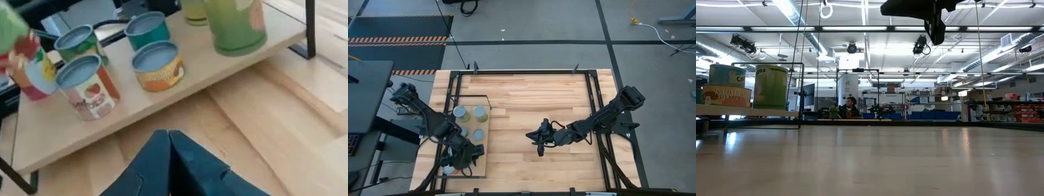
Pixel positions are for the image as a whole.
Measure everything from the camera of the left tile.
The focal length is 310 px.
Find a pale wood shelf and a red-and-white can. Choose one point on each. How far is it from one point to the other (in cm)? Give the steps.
Pale wood shelf: pixel (240, 66), depth ≈ 37.7 cm
Red-and-white can: pixel (88, 86), depth ≈ 36.7 cm
Offset in the image plane ≈ 18.4 cm
Depth offset = 37.7 - 36.7 = 1.0 cm
Total distance = sqrt(offset in the image plane^2 + depth offset^2) = sqrt(18.4^2 + 1.0^2) = 18.4 cm
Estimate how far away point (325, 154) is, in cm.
29.1
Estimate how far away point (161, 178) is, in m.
0.070
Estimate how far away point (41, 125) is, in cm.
42.4
